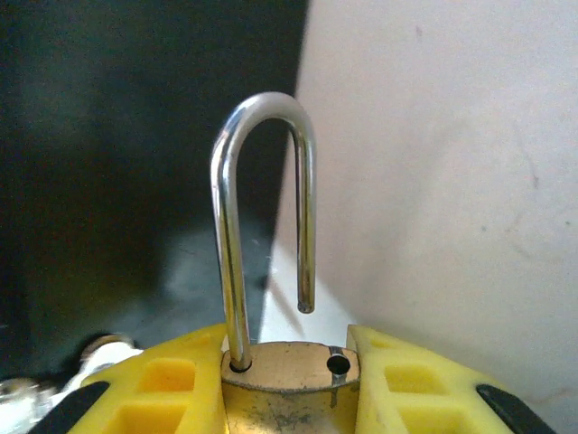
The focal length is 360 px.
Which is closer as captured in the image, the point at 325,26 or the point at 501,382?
the point at 501,382

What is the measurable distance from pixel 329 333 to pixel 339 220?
0.119 feet

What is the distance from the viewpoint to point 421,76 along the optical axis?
7.8 centimetres

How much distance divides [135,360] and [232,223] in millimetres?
35

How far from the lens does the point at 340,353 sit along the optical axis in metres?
0.08

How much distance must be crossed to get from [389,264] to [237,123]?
0.175ft

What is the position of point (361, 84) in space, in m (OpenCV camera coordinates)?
(0.019, -0.033, 0.090)

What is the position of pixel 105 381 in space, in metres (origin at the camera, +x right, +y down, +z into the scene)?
(-0.033, 0.030, 0.064)

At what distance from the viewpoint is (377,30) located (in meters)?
0.09

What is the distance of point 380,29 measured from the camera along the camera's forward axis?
0.08m

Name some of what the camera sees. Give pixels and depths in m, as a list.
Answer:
- padlock (289,383): 0.070 m

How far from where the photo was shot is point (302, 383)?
70 mm

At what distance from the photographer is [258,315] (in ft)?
0.44

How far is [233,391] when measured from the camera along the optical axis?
7.0cm

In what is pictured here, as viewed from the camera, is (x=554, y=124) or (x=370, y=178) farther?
(x=370, y=178)

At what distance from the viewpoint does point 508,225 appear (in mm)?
69
